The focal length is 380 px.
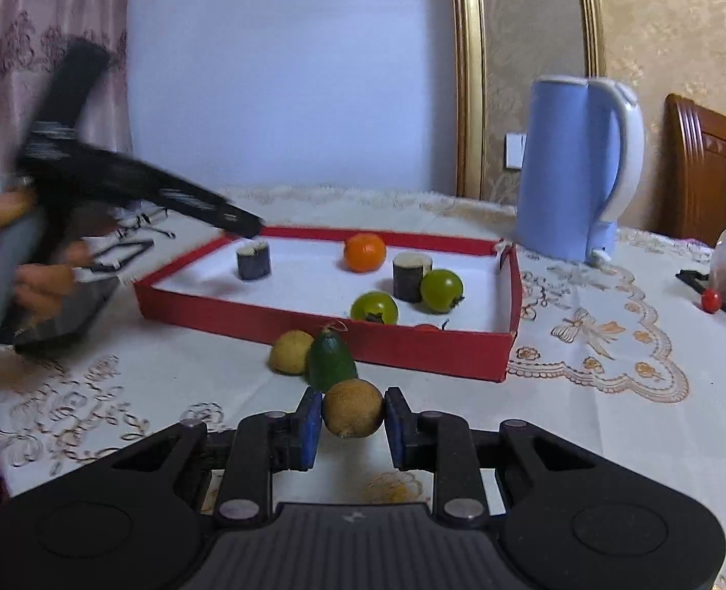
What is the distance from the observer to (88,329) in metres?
0.297

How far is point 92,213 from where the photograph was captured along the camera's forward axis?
0.181m

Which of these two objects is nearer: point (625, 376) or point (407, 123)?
point (625, 376)

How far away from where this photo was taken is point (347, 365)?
206 mm

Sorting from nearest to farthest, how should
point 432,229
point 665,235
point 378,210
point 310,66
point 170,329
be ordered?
point 170,329, point 432,229, point 378,210, point 665,235, point 310,66

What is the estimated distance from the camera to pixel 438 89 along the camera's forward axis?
3.183 ft

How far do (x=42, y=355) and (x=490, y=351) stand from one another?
1.220 ft

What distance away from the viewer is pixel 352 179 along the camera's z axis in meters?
1.139

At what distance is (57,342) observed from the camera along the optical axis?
276mm

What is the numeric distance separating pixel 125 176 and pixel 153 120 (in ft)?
4.544

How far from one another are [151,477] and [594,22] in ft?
3.876

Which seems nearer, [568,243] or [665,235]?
[568,243]

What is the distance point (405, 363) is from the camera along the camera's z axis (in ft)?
0.794

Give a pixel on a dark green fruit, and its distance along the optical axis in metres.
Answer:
(331, 361), 0.203 metres

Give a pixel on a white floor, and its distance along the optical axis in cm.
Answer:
[310,283], 37.1 cm

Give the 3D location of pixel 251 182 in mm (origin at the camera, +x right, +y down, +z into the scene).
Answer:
(-373, -381, 1219)

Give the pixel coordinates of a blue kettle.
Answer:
[572,169]

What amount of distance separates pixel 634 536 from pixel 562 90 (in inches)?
18.84

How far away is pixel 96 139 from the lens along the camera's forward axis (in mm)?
1115

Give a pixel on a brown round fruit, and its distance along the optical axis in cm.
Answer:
(353,408), 12.3 cm

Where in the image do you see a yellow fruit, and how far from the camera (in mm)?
(291, 352), 232 mm

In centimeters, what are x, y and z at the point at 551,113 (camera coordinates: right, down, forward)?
(23.2, -22.2, 38.9)
